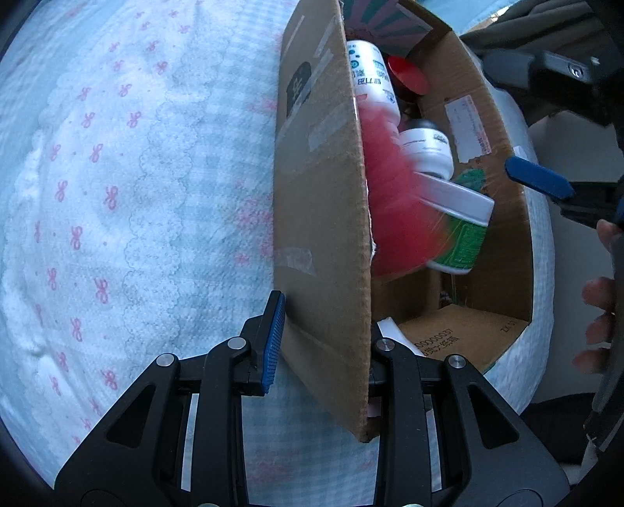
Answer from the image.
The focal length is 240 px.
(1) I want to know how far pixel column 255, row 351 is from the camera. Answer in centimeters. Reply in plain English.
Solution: 8.4 centimetres, roughly.
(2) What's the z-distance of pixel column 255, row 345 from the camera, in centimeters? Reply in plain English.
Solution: About 8.7 centimetres.
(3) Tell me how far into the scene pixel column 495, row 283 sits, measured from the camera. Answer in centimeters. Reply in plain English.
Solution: It's roughly 16.3 centimetres from the lens.
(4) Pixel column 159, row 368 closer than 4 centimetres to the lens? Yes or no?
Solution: no
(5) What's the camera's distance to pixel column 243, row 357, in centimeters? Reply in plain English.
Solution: The depth is 8.2 centimetres.
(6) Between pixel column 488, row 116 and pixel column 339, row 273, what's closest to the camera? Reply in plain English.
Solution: Pixel column 339, row 273 is nearer the lens.
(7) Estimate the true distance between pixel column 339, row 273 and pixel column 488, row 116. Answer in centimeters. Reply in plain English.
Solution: The distance is about 21.9 centimetres.
